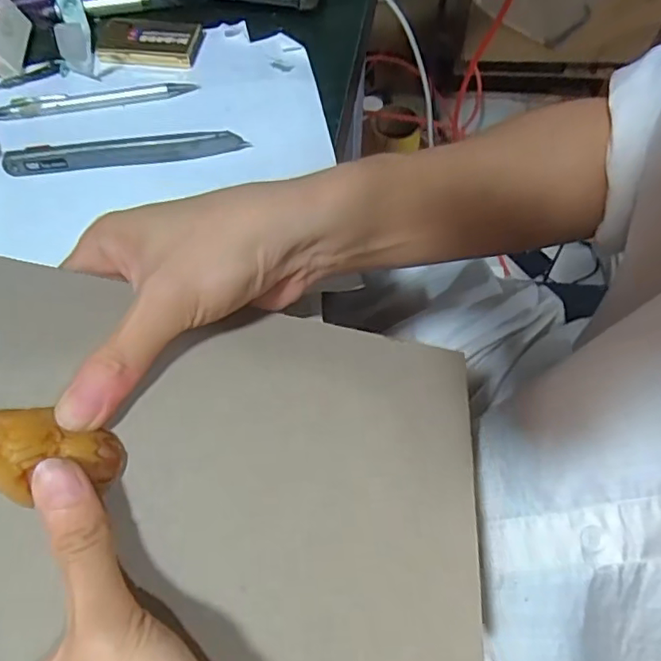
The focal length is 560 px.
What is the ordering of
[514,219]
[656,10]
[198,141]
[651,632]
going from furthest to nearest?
[656,10], [198,141], [514,219], [651,632]

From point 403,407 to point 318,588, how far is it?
3.41 inches

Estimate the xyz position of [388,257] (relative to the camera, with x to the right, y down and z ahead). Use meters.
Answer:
(0.026, -0.034, 0.264)

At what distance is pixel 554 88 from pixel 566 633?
4.131 feet

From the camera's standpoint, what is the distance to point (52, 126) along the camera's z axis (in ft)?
1.212

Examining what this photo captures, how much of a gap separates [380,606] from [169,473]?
9.9 centimetres

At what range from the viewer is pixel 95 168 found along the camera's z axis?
0.338 metres

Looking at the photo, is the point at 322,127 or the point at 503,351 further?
the point at 503,351

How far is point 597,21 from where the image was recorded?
108.0 cm

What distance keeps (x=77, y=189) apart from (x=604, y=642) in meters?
0.370

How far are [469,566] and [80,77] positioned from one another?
38.5cm

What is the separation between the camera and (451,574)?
24.2cm

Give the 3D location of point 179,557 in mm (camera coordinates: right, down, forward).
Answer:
(-56, 84, 203)

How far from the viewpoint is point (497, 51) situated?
1.084 m

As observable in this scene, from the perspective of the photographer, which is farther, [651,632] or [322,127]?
[322,127]

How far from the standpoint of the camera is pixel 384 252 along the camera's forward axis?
26.0 centimetres

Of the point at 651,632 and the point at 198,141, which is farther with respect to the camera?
the point at 198,141

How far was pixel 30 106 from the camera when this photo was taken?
0.359 m

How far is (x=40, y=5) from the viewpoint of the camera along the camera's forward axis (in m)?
0.405

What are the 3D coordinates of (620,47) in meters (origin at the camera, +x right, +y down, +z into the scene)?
(0.550, -0.540, 1.127)

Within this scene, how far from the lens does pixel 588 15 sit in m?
1.069

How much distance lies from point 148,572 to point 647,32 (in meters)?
1.296

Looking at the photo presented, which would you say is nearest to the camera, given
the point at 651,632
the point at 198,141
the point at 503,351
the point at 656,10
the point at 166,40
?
the point at 651,632
